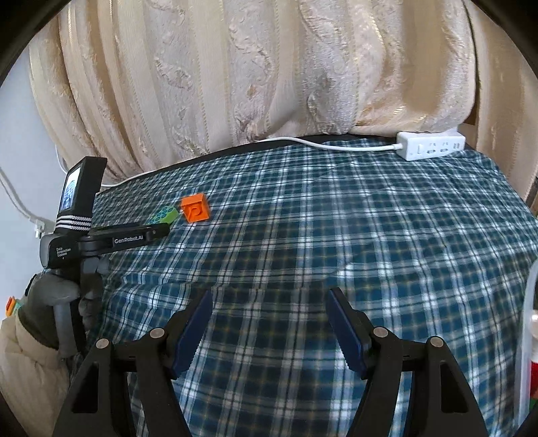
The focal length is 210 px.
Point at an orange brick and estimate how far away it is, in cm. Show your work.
Position in the image: (195, 207)
Edge pixels: (191, 195), (198, 221)
Size in the image = √((198 - 191)² + (221 - 195)²) = 27 px
Physical size ≈ 3.6 cm
Depth = focal length × physical size / size in the image = 210 × 3.6 / 27 = 28.0 cm
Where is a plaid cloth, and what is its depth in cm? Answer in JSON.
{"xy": [430, 246], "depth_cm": 16.3}
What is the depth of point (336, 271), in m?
0.174
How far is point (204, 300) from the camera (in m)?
0.103
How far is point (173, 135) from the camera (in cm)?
41.4
